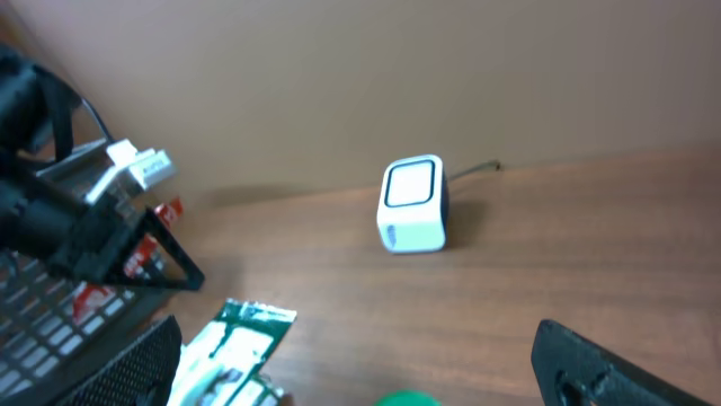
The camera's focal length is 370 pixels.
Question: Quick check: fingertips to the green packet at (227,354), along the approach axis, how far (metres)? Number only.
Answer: 0.259

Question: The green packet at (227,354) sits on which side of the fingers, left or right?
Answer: left

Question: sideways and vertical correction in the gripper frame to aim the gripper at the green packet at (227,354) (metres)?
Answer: left 0.163; down 0.288

